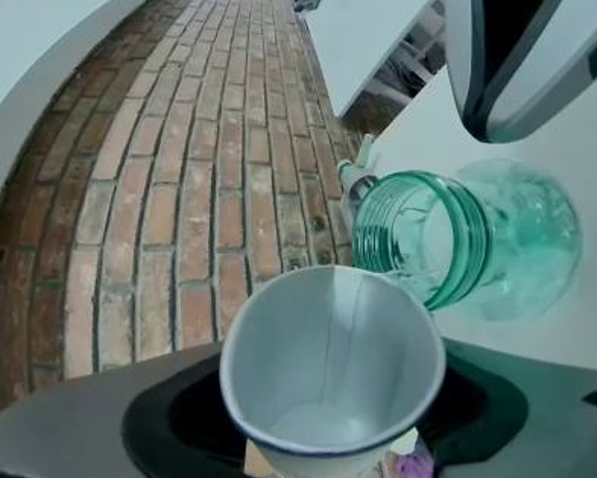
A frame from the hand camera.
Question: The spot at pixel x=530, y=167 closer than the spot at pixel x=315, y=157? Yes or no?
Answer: Yes.

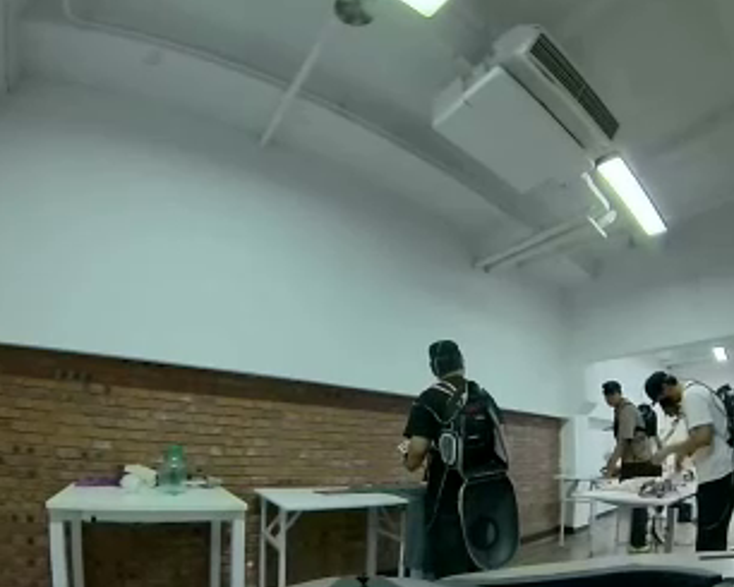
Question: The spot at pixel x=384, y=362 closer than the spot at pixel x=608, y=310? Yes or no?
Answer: Yes.

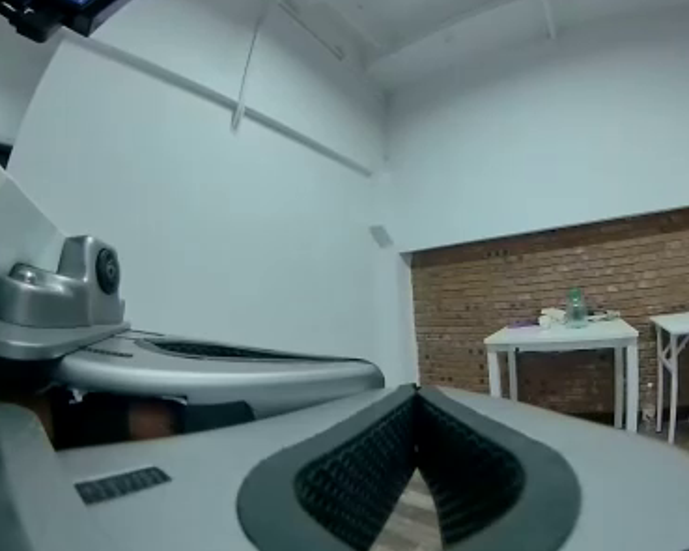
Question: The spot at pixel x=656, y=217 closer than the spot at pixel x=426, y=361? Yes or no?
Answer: Yes.

